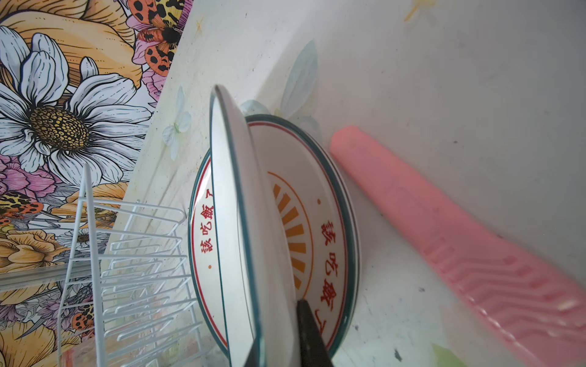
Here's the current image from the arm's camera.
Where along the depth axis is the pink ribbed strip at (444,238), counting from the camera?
About 10 centimeters.
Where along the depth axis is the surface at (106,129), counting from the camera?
About 44 centimeters.
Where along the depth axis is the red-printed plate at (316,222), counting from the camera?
About 14 centimeters.
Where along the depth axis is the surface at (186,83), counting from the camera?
About 33 centimeters.
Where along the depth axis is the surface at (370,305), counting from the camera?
About 13 centimeters.
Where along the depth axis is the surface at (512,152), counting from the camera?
About 9 centimeters.
